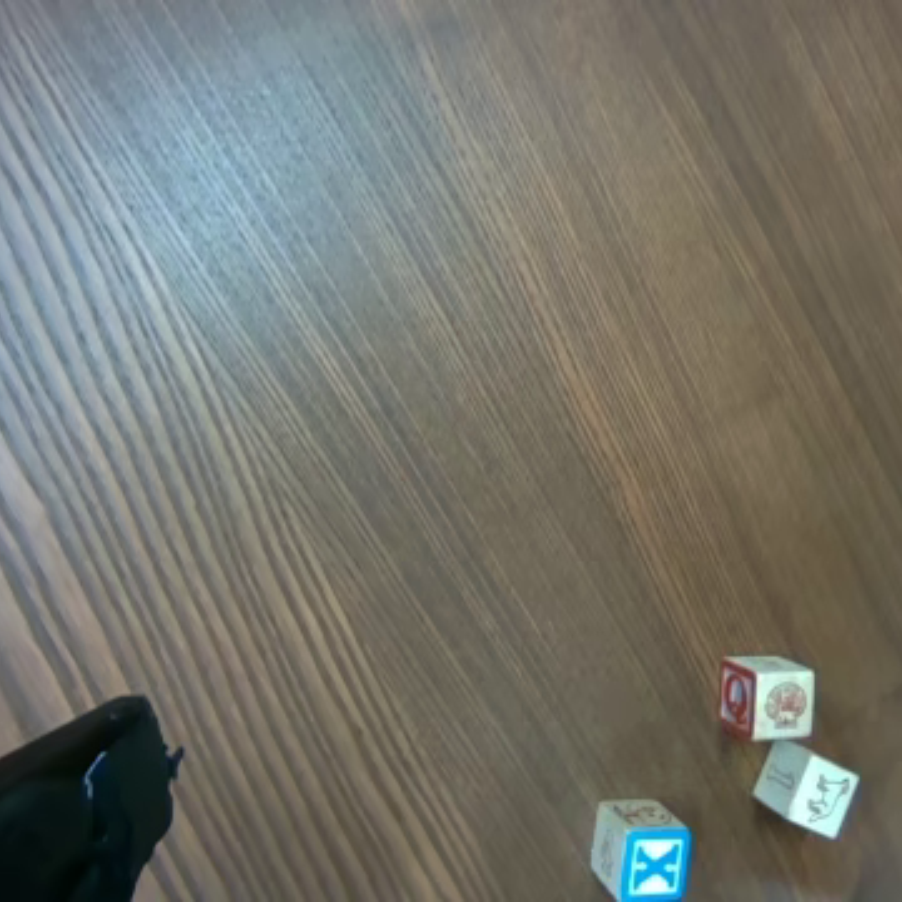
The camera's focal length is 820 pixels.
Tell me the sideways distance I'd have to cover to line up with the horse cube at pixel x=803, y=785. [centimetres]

10.6 centimetres right.

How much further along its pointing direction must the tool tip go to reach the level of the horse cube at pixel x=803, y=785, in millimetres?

~185 millimetres.

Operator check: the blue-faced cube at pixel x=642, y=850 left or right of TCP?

Right.

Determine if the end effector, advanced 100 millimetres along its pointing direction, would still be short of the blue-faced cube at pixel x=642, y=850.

Yes.

